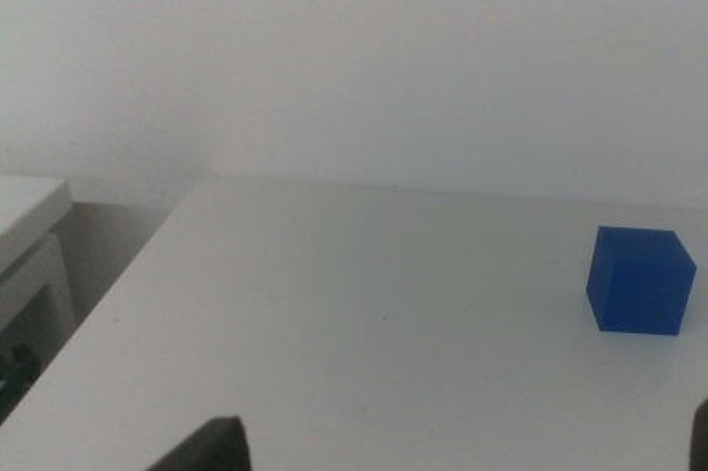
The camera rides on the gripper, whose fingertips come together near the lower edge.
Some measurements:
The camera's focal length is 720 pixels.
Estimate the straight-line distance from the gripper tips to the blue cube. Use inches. 13.3 inches
